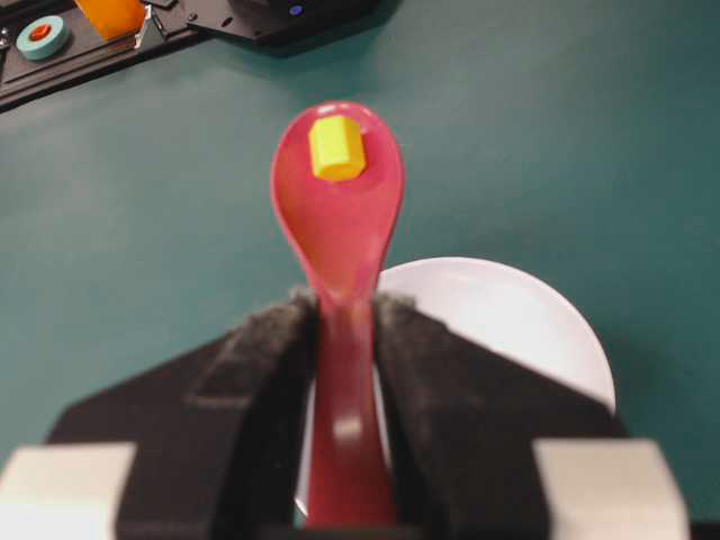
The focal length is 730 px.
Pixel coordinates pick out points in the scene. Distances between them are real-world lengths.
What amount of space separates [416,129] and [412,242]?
0.325ft

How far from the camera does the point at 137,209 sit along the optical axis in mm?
545

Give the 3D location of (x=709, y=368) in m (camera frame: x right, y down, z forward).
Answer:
(0.178, 0.044, 0.367)

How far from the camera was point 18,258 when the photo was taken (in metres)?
0.55

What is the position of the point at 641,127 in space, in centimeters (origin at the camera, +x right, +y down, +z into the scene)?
(18.2, -9.7, 46.4)

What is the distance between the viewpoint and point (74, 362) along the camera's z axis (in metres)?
0.48

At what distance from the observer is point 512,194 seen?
46.2cm

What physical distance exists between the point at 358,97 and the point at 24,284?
0.28m

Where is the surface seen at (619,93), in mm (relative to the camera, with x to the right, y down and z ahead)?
(175, -124, 486)

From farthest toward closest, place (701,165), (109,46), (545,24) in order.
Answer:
(109,46)
(545,24)
(701,165)

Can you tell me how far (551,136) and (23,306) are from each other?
1.259 feet

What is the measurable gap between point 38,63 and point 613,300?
0.57m

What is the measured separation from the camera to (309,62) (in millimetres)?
590

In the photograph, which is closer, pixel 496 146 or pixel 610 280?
pixel 610 280

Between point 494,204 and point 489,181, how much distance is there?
0.063ft

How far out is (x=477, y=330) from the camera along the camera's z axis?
377 mm

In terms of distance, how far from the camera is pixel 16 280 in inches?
21.08

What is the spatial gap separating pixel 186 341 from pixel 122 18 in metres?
0.36

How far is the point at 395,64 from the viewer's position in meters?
0.56

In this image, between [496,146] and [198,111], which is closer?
[496,146]

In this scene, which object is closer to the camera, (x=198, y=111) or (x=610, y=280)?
(x=610, y=280)

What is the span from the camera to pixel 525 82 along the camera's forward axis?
0.51 meters

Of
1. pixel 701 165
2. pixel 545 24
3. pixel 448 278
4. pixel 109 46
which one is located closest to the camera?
pixel 448 278
